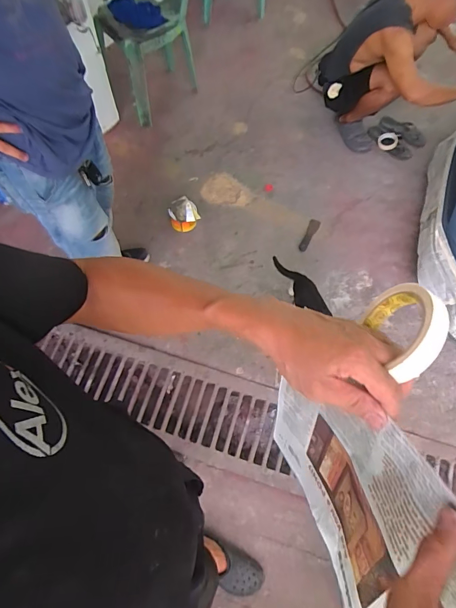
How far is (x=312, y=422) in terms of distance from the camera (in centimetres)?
48.4

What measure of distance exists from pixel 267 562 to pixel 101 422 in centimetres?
118.4

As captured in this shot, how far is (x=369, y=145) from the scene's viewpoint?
1.984 metres

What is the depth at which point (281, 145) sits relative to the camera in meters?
2.042

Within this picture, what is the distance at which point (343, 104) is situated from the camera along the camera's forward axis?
2007 mm

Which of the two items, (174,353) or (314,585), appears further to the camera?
(174,353)

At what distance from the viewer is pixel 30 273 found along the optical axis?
0.383 meters

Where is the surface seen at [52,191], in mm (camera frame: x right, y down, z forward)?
(-451, -289, 974)

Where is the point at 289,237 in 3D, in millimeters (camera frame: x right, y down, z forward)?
(291, -315, 1789)

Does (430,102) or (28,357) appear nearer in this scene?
(28,357)

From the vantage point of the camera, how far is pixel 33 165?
2.993 ft

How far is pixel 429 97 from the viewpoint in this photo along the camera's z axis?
1655 millimetres

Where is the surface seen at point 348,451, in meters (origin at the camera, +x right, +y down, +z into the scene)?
(0.133, 0.163, 0.419)

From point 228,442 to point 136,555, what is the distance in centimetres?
118.0

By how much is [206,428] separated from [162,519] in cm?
113.9

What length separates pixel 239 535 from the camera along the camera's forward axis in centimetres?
125.1

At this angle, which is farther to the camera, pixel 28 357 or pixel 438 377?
pixel 438 377

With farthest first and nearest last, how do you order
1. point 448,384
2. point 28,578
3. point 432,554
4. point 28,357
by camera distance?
point 448,384
point 28,357
point 432,554
point 28,578

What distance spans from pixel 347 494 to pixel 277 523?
3.220 feet

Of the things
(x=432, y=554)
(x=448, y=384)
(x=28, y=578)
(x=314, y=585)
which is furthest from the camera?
(x=448, y=384)

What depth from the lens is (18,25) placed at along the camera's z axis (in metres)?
0.779

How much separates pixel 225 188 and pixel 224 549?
5.172 feet

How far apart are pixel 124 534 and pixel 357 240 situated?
164.9 cm
